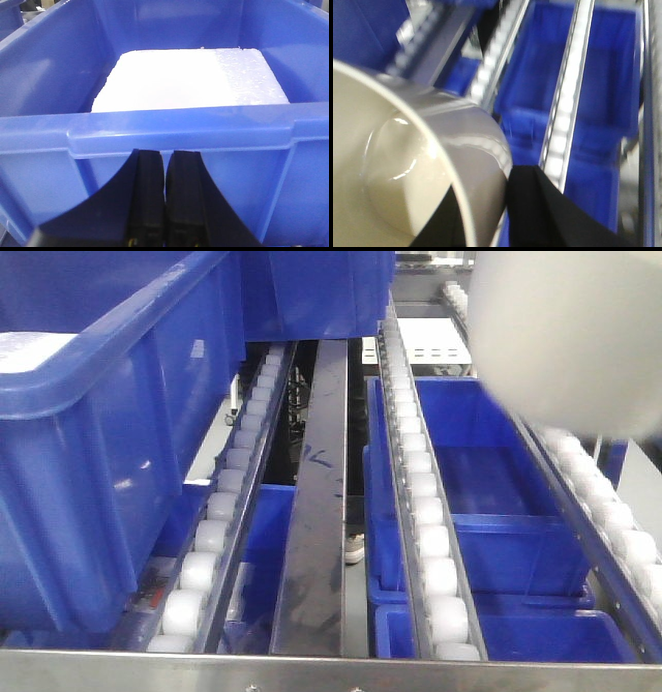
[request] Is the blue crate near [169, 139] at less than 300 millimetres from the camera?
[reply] Yes
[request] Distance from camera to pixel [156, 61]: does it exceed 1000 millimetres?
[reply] No
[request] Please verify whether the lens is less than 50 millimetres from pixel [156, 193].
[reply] No
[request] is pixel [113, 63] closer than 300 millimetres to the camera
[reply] No
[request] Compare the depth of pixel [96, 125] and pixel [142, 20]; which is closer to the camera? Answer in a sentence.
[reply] Between pixel [96, 125] and pixel [142, 20], the lens is nearest to pixel [96, 125].
